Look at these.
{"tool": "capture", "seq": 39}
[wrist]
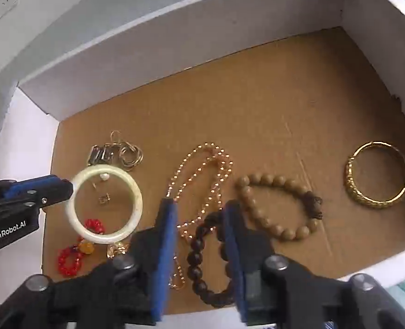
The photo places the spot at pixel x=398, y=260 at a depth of 4.7in.
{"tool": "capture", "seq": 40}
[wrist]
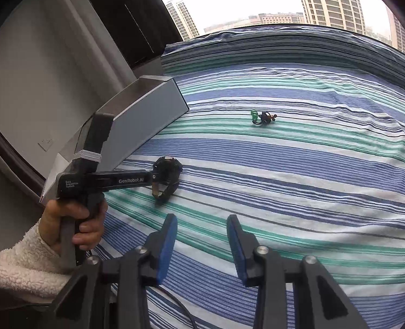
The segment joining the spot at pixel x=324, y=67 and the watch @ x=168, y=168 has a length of 22.3in.
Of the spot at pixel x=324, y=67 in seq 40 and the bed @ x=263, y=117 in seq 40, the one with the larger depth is the spot at pixel x=324, y=67 in seq 40.
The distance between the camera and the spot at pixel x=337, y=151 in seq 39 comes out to 10.0in.
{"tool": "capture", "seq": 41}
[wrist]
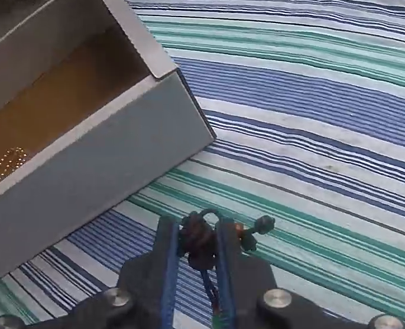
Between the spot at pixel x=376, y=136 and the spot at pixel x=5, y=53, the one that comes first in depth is the spot at pixel x=376, y=136.
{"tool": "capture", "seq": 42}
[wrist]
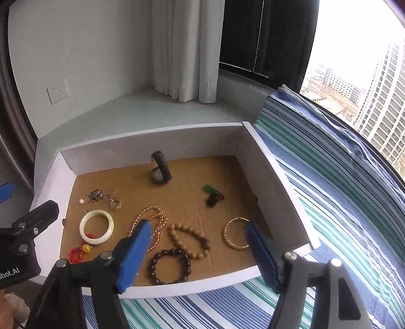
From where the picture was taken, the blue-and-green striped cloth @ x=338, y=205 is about 13.6in away.
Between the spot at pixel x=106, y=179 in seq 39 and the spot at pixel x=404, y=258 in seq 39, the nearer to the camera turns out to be the spot at pixel x=404, y=258 in seq 39.
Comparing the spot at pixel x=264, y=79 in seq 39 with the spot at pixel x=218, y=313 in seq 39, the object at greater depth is the spot at pixel x=264, y=79 in seq 39.
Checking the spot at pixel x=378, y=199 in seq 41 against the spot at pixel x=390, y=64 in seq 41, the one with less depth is the spot at pixel x=378, y=199 in seq 41.
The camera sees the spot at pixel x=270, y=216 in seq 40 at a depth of 7.2in.
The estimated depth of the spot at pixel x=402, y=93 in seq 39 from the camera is 9.2in.
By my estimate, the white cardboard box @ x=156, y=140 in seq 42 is 14.2in from the camera.
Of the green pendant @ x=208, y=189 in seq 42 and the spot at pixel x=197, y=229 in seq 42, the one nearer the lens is the spot at pixel x=197, y=229 in seq 42.
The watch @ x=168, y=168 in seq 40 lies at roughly 10.2in from the camera.
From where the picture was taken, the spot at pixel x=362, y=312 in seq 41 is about 9.0in away.
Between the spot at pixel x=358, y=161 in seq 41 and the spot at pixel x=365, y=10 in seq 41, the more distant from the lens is the spot at pixel x=365, y=10 in seq 41.
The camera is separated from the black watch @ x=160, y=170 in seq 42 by 13.6in.
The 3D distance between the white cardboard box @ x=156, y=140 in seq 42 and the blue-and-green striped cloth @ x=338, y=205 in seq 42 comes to 19.9in.
